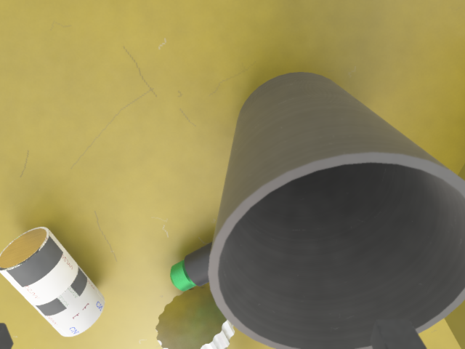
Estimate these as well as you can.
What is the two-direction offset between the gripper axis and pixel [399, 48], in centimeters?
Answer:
right 9.1 cm, then up 5.4 cm
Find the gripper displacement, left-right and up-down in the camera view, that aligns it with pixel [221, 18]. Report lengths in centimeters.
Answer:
right 0.9 cm, then up 6.7 cm
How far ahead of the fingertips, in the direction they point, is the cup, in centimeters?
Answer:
7.3 cm
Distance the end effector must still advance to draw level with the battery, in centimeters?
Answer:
8.6 cm
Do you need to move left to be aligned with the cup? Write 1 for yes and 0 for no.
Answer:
0
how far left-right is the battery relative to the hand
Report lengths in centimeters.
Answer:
left 8.4 cm
